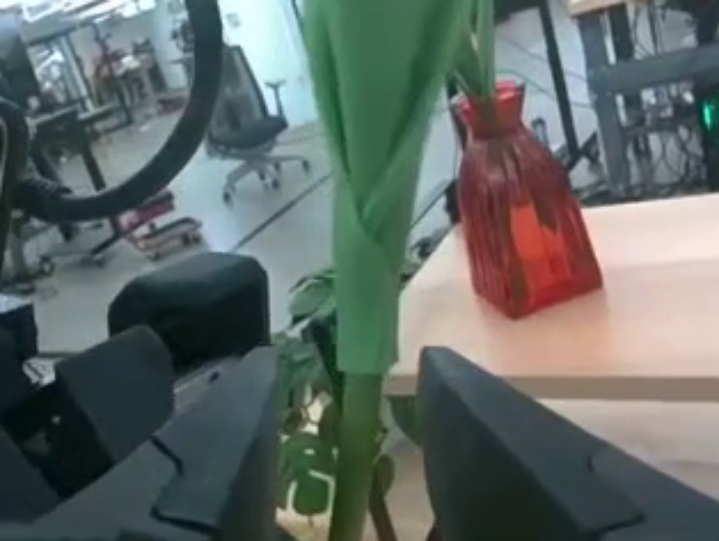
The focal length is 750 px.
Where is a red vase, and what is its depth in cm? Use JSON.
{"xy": [530, 246], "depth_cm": 36.9}
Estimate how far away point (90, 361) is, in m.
0.143
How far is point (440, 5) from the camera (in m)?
0.087
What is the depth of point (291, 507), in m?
0.486
